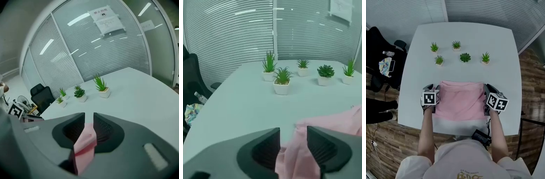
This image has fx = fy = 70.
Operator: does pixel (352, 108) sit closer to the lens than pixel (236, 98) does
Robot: Yes
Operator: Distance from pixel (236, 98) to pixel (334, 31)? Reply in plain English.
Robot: Pixel (334, 31) and pixel (236, 98) sit about 1.032 meters from each other.
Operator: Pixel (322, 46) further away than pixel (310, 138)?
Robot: Yes
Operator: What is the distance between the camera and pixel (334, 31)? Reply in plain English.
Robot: The depth of pixel (334, 31) is 0.496 meters.
